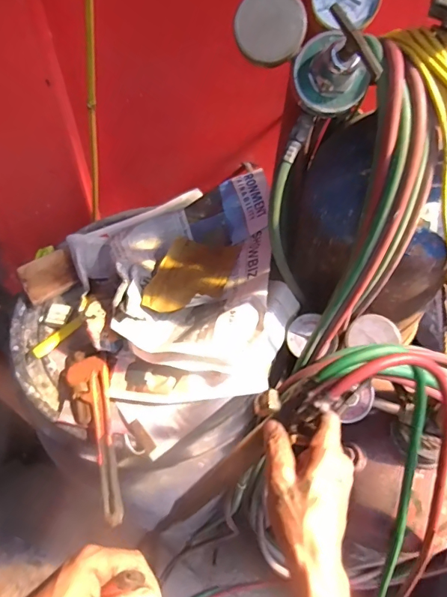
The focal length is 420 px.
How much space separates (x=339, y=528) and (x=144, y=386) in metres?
0.28

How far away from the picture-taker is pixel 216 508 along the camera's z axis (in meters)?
1.23

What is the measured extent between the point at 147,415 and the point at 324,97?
42.3cm

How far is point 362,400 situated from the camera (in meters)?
0.54

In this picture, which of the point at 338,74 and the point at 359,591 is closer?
the point at 338,74

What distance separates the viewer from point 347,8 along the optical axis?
402 millimetres

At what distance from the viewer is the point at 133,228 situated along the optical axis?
678 mm

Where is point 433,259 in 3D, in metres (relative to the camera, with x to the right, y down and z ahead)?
(0.247, -0.046, 0.500)

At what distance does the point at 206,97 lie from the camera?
0.81 metres

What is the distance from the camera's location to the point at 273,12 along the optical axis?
1.286 feet

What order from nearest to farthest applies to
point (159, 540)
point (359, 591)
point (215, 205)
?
point (215, 205)
point (359, 591)
point (159, 540)

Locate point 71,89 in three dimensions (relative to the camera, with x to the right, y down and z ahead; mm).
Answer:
(-275, -377, 727)

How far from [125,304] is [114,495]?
0.760ft

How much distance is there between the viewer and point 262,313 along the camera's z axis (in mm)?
521

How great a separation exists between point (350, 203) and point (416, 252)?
95mm

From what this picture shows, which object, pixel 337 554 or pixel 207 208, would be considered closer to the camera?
pixel 337 554

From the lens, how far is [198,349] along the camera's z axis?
1.726 ft

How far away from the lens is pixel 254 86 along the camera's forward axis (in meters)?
0.82

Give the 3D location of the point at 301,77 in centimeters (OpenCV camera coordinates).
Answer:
(7.5, -21.2, 39.4)

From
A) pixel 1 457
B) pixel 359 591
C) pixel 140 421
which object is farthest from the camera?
pixel 1 457

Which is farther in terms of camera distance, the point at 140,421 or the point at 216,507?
the point at 216,507

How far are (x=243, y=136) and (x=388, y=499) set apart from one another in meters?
0.70

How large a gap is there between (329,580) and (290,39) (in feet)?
1.59
